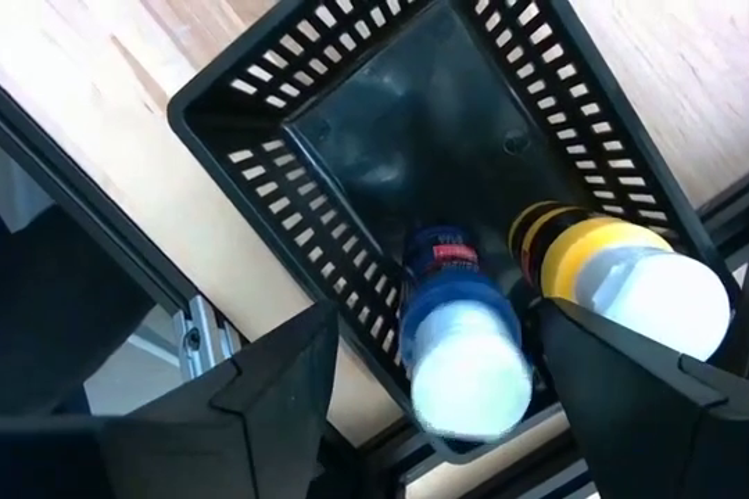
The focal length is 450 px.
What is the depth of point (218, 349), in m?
0.20
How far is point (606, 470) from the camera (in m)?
0.08
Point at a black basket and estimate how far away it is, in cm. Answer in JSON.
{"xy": [384, 115], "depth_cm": 18.3}
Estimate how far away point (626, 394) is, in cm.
7.4
